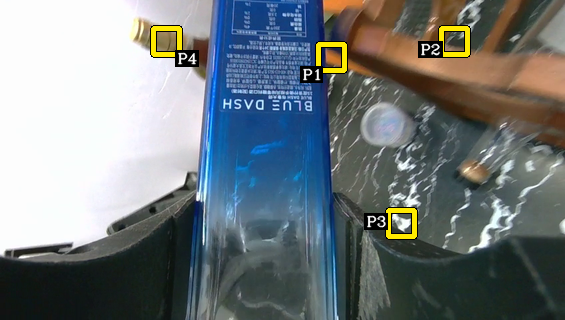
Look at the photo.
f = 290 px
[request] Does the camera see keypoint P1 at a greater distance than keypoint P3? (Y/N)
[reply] Y.
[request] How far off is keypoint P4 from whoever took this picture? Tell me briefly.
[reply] Roughly 364 mm.
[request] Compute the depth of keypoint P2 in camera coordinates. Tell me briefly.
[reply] 379 mm.
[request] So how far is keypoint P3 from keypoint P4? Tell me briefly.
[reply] It's about 403 mm.
